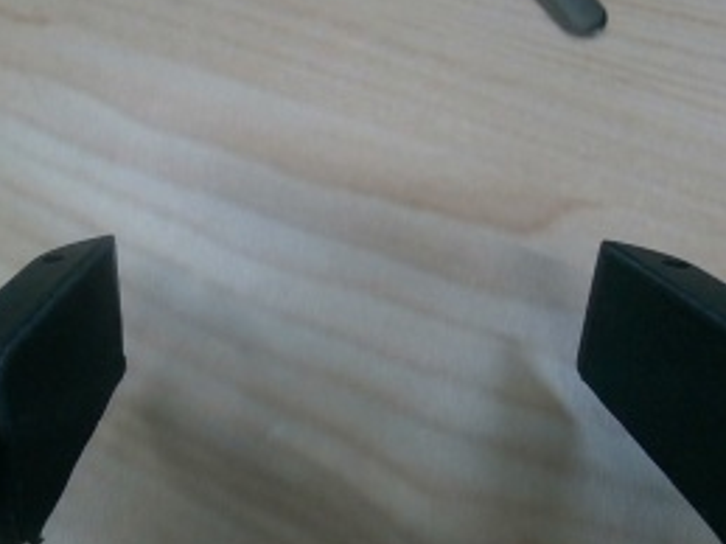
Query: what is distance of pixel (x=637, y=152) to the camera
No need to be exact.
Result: About 5 in.
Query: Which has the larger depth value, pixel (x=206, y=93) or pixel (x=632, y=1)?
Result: Pixel (x=632, y=1).
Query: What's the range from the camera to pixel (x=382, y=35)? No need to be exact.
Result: About 6 in.
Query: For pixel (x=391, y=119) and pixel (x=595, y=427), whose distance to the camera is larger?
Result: Pixel (x=391, y=119).
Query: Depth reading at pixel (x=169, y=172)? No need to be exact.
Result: About 5 in.
